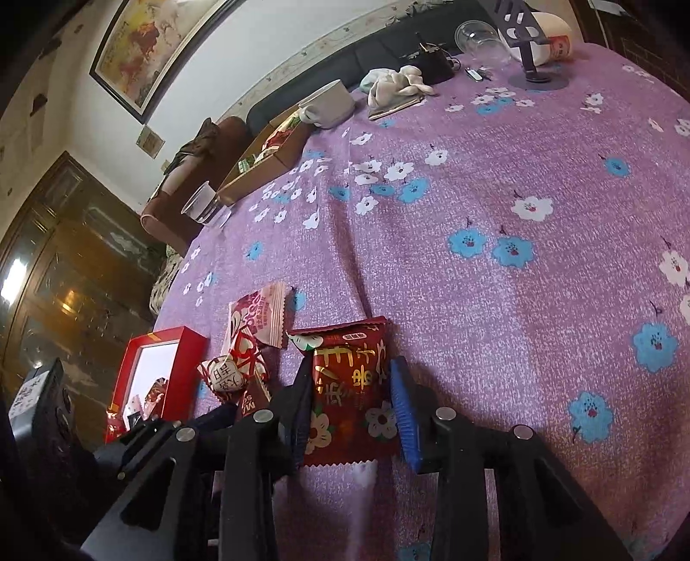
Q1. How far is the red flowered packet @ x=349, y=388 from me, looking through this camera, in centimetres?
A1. 10.6 cm

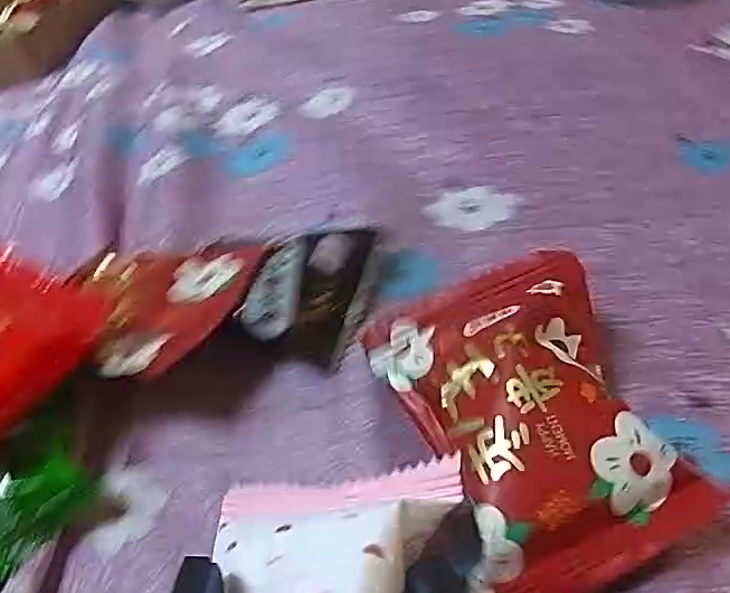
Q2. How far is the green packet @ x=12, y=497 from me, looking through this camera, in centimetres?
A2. 13.9 cm

